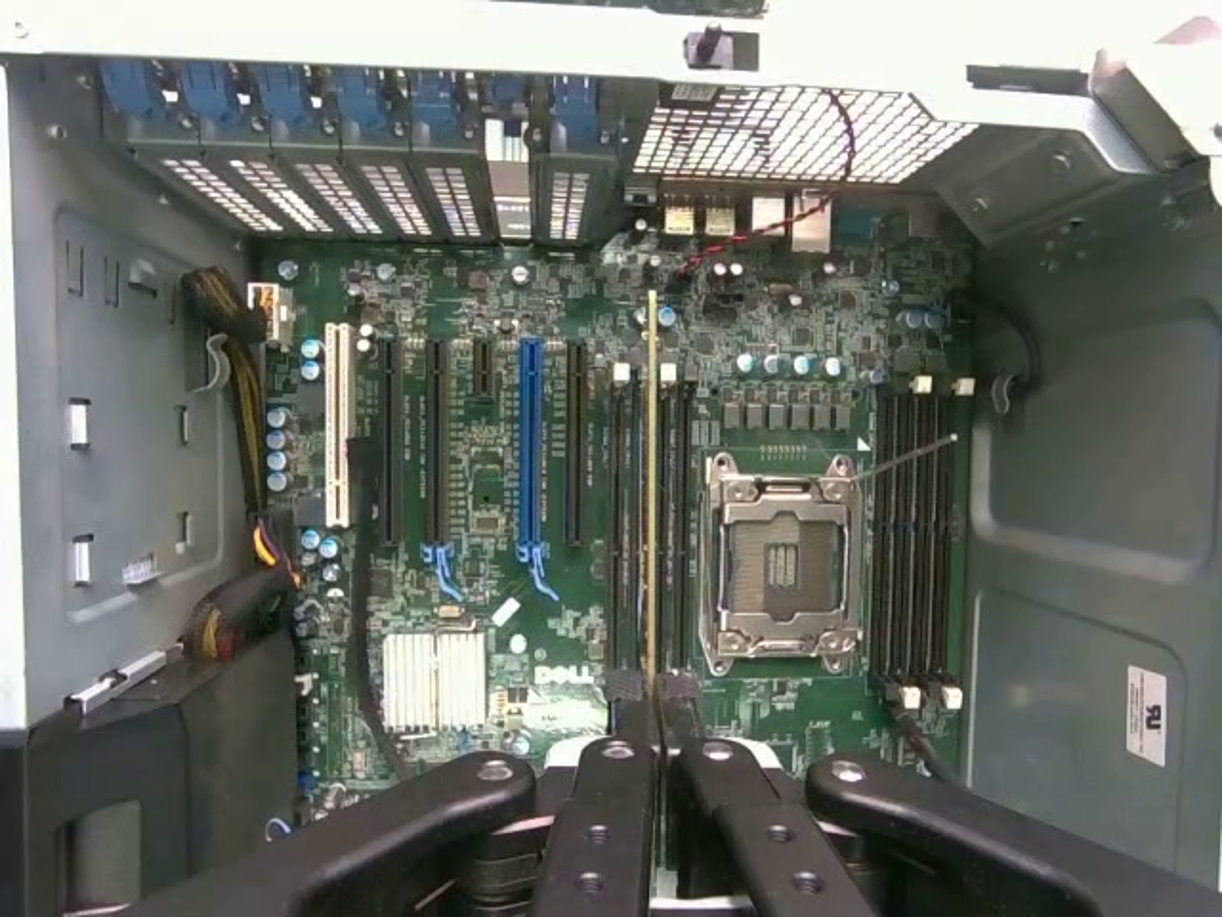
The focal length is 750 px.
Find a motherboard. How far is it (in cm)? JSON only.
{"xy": [787, 415], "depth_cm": 34.5}
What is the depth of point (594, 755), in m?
0.11
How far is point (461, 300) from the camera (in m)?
0.33
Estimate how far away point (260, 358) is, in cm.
32.0
